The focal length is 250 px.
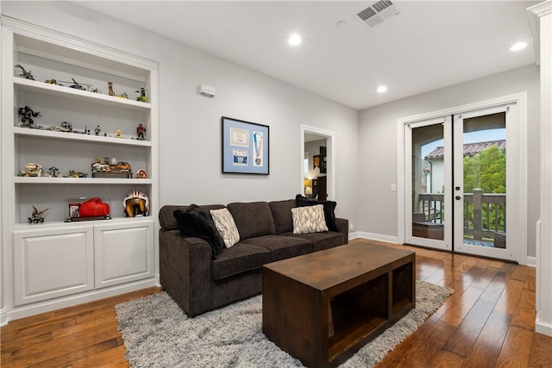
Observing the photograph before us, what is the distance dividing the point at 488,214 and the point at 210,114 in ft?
14.1

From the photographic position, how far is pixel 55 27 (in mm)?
2234

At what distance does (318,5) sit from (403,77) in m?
2.16

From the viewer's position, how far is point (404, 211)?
15.4ft

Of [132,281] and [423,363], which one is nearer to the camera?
[423,363]

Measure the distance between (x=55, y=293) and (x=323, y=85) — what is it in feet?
13.9

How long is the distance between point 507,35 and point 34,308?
5.35m

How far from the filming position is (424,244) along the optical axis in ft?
14.7

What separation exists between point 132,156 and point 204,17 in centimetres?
165

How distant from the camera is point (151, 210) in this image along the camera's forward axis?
2.74 meters

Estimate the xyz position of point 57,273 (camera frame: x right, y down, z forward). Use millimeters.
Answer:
(-1910, 784, 2203)

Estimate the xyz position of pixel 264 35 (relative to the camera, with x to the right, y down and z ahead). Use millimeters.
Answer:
(-129, -1642, 2791)

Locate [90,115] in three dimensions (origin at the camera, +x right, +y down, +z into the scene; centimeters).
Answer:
(-189, -71, 258)

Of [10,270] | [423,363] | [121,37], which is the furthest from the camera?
[121,37]

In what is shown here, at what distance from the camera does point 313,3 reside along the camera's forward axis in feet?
7.55

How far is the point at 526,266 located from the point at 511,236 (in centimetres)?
42

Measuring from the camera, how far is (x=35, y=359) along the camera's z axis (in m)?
1.58

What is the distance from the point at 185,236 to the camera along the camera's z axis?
2219 mm

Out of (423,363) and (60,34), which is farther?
(60,34)

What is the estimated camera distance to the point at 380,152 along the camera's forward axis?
502 centimetres

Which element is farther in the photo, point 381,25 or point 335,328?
point 381,25

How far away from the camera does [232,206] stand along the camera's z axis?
3.07 m

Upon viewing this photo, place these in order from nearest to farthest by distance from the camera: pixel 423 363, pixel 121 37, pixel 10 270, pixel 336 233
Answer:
pixel 423 363 < pixel 10 270 < pixel 121 37 < pixel 336 233
